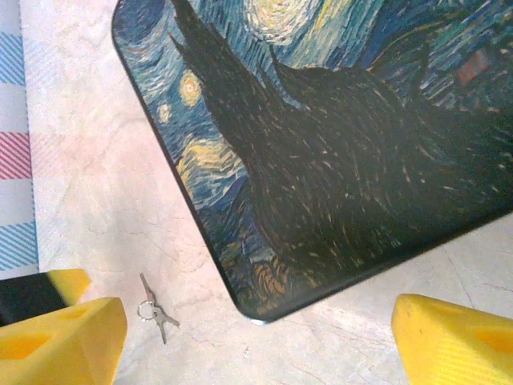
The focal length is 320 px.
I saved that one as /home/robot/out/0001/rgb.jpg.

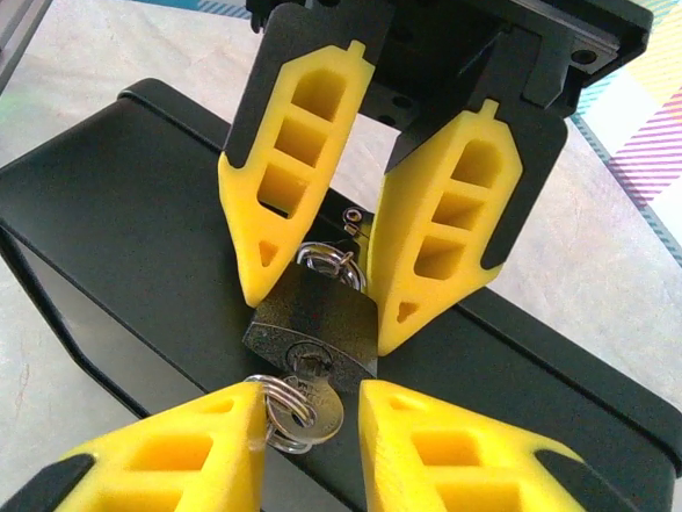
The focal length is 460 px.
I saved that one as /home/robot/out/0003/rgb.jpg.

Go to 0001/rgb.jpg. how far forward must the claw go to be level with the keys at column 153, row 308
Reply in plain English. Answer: The keys at column 153, row 308 lie ahead of the gripper tips, along the gripper axis, by 177 millimetres.
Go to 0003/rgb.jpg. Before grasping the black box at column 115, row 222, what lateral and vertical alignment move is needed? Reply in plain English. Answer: For a straight-on approach to the black box at column 115, row 222, shift the end effector 64 millimetres left and 10 millimetres up.
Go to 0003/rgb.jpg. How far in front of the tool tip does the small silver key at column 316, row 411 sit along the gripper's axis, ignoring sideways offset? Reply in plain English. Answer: The remaining forward travel before the fingers are even with the small silver key at column 316, row 411 is 5 millimetres.
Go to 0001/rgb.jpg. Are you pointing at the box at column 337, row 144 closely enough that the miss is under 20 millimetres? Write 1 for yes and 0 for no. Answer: 0
